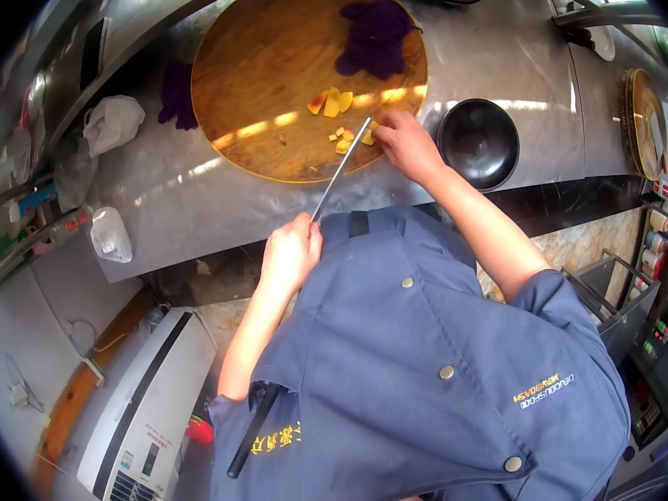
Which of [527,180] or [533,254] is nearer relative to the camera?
[533,254]

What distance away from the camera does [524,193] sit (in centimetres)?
131.4

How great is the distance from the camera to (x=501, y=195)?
4.327ft

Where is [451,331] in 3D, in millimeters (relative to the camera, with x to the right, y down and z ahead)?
(101, 70, 197)

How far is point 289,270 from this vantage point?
363 millimetres

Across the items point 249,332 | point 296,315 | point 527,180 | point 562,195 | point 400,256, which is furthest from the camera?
point 562,195

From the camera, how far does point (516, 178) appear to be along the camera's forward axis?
538mm

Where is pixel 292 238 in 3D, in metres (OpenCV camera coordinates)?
(-0.059, -0.017, 0.361)

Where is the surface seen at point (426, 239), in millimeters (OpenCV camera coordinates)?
(150, -18, 399)

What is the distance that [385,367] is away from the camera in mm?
211

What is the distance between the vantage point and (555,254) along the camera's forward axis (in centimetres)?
146.0

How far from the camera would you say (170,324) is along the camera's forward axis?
1622 millimetres

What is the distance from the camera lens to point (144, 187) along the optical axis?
58.3 centimetres

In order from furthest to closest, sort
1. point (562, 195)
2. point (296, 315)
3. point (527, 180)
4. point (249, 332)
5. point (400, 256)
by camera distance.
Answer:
point (562, 195), point (527, 180), point (249, 332), point (296, 315), point (400, 256)

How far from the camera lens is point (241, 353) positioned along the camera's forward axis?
0.354 meters

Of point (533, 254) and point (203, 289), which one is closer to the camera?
point (533, 254)

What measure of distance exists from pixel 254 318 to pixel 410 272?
0.236m

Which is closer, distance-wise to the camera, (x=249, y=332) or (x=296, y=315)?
(x=296, y=315)

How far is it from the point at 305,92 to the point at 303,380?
0.467 metres

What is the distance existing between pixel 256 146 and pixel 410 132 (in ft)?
0.951

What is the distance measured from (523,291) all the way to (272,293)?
347mm

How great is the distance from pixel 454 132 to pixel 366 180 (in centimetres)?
23.4

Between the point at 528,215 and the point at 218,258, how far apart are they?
215.2 centimetres
